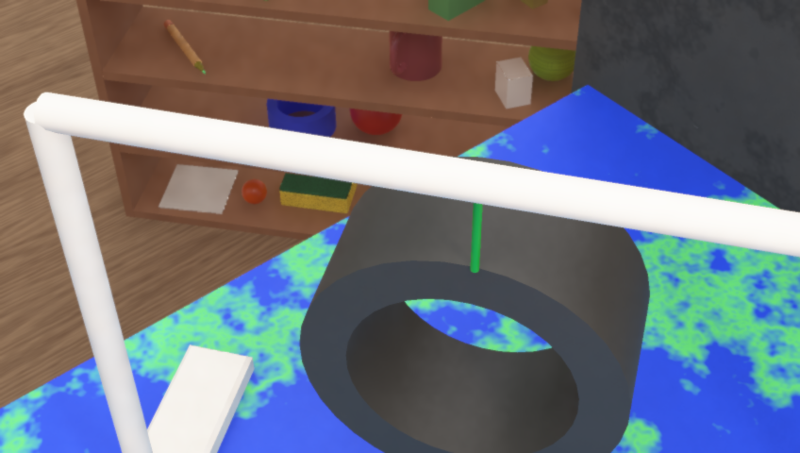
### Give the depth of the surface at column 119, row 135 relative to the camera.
Approximately 33.3 centimeters.

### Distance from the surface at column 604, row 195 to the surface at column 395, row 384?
About 13.5 centimeters apart.

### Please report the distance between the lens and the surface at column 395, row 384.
About 41.4 centimeters.

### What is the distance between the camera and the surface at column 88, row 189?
That's 201.1 centimeters.

